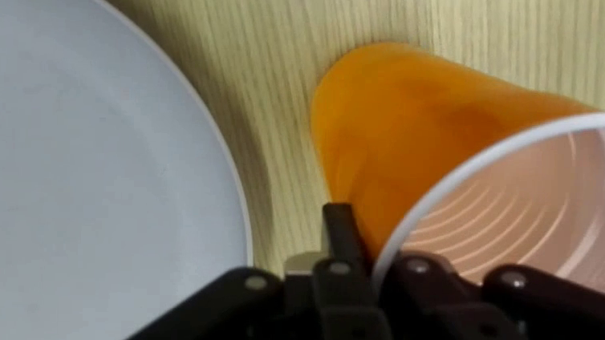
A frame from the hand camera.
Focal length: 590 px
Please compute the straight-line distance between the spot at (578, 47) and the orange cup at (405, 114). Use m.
approx. 0.128 meters
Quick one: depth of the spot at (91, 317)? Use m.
approx. 0.272 meters
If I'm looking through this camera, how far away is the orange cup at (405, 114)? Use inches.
approx. 6.2 inches
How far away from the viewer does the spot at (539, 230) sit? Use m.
approx. 0.194 meters
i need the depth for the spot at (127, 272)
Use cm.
approx. 26.5 centimeters
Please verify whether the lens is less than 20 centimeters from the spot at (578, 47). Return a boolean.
false
